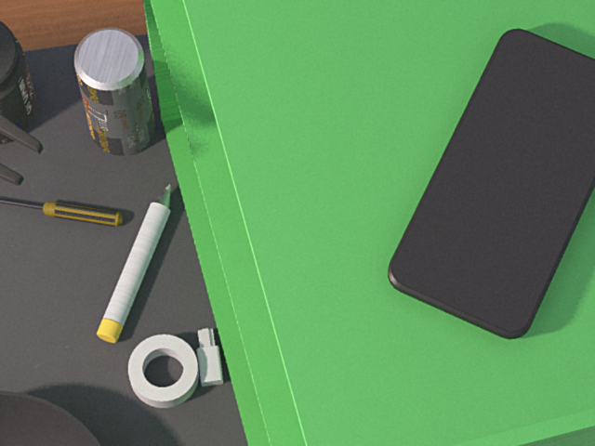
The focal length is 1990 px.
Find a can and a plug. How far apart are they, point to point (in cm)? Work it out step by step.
Can: at (115, 90), depth ≈ 149.9 cm
Plug: at (208, 359), depth ≈ 154.5 cm
Offset across the image ≈ 21.7 cm
Depth offset = 154.5 - 149.9 = 4.6 cm
Straight-line distance = √(offset across the image² + depth offset²) = √(21.7² + 4.6²) = 22.2 cm
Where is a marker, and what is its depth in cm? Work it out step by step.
Location: (135, 268)
Edge pixels: (105, 340), (170, 185)
Apparent span = √((170 - 105)² + (340 - 185)²) = 168 px
Actual span ≈ 14.0 cm
Distance from the camera = focal length · actual span / apparent span = 1990 · 14.0 / 168 = 165.8 cm
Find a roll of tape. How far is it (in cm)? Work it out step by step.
Location: (155, 350)
Edge pixels: (163, 334), (163, 407)
Apparent span = 407 - 334 = 73 px
Actual span ≈ 5.6 cm
Distance from the camera = focal length · actual span / apparent span = 1990 · 5.6 / 73 = 152.7 cm
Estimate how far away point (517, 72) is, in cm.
99.3
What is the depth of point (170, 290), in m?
1.577
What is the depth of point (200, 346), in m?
1.551
